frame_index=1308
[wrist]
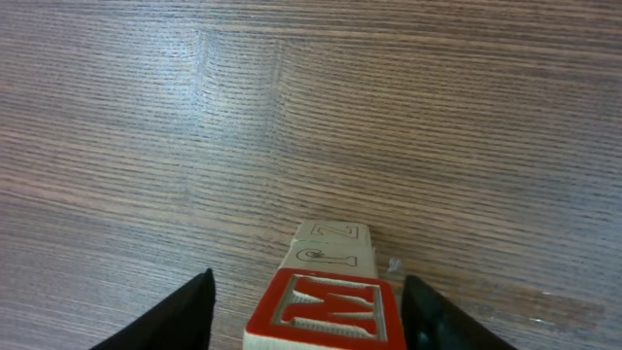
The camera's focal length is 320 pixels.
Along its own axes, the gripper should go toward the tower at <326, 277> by 0.005 metres right and 0.012 metres up.
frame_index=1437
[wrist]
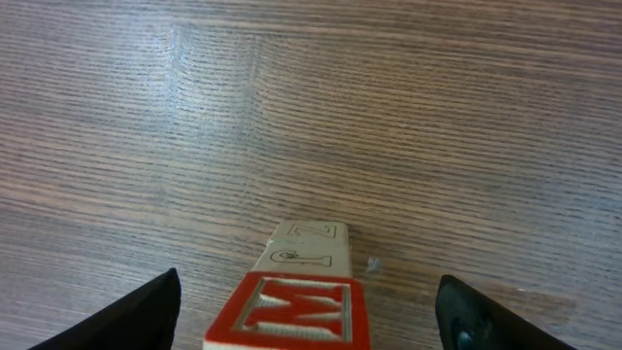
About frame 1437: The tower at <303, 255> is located 0.011 metres from the end effector's fingertips.
